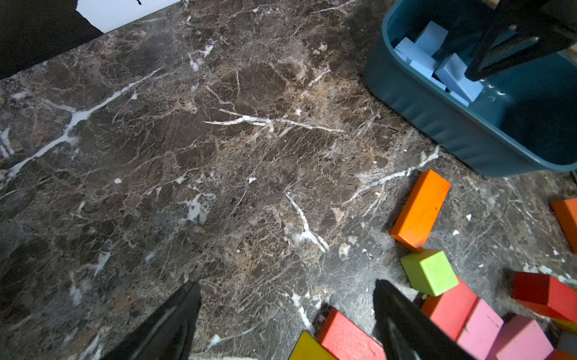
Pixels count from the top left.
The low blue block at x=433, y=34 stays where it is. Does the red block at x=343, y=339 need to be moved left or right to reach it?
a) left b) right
b)
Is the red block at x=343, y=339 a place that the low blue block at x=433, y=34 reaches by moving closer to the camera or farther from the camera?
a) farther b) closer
b)
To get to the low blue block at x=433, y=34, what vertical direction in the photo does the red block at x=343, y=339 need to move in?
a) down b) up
b)
